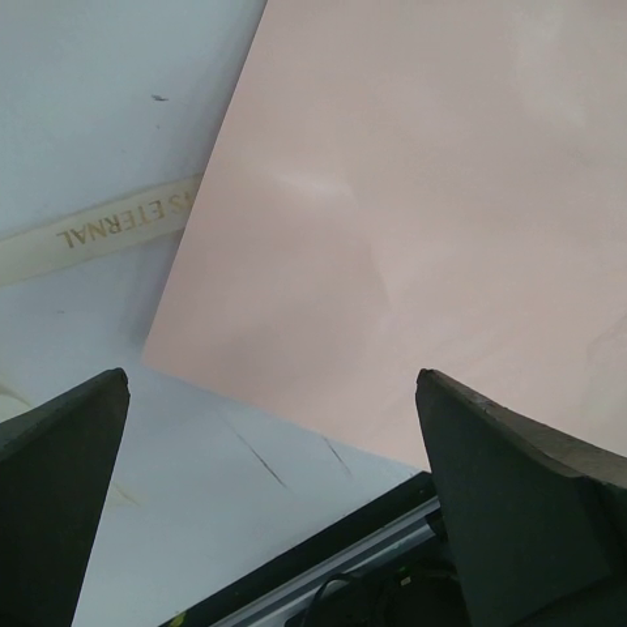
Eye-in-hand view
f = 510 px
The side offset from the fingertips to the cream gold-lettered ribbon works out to 7.7 cm to the left.
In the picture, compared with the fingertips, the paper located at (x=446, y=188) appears higher.
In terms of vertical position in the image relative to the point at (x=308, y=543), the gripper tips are further up.
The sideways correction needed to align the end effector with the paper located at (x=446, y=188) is 8.8 cm to the right.
